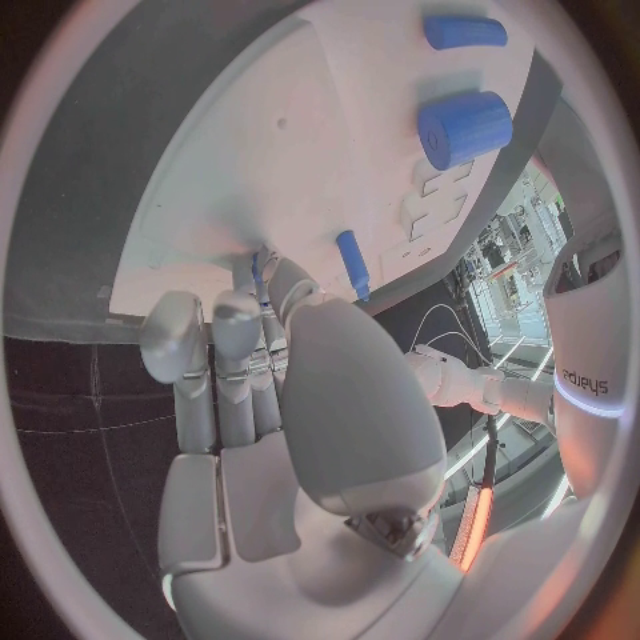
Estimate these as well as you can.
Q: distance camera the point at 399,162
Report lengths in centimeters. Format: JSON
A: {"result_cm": 10.3}
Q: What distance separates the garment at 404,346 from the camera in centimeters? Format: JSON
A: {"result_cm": null}
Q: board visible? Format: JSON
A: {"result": true}
